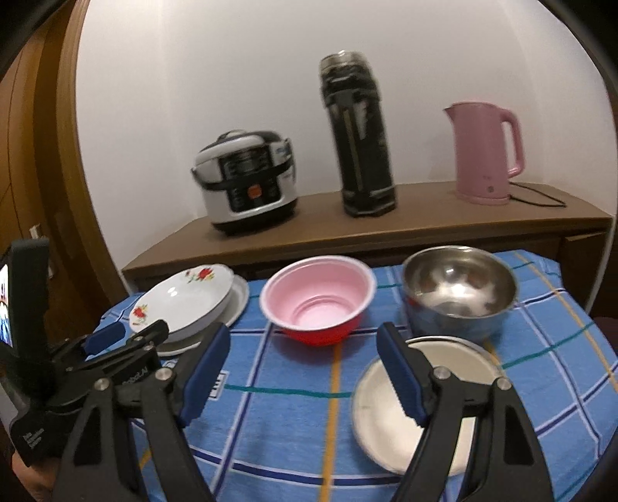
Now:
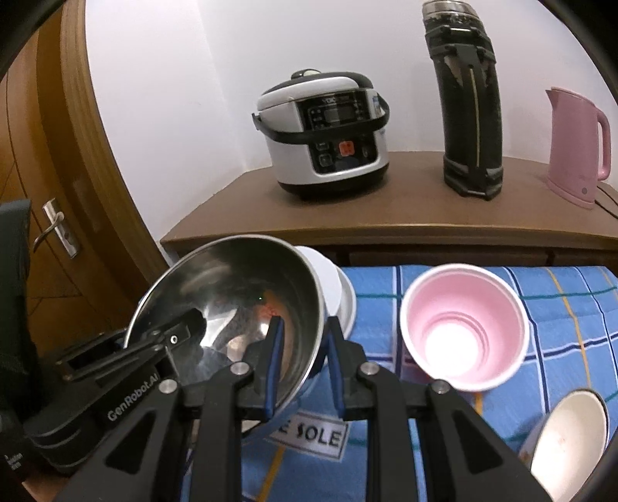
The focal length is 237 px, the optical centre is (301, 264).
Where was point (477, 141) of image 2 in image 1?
[358, 169]
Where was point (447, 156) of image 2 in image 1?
[344, 188]
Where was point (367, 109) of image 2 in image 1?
[270, 159]
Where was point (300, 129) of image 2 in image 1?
[220, 180]
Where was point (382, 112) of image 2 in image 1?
[285, 160]
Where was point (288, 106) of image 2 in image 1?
[211, 162]
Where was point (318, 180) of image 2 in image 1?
[234, 218]
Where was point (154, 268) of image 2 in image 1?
[116, 290]
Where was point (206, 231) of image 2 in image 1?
[156, 261]
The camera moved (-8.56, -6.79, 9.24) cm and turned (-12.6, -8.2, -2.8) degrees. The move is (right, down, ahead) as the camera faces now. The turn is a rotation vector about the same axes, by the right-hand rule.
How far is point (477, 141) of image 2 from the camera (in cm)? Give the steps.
In image 1: (358, 169)
Lens distortion: too large to triangulate
Estimated depth ≈ 22.9 cm
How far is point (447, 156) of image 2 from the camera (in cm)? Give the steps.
In image 1: (344, 188)
Lens distortion: too large to triangulate
Estimated depth ≈ 31.4 cm
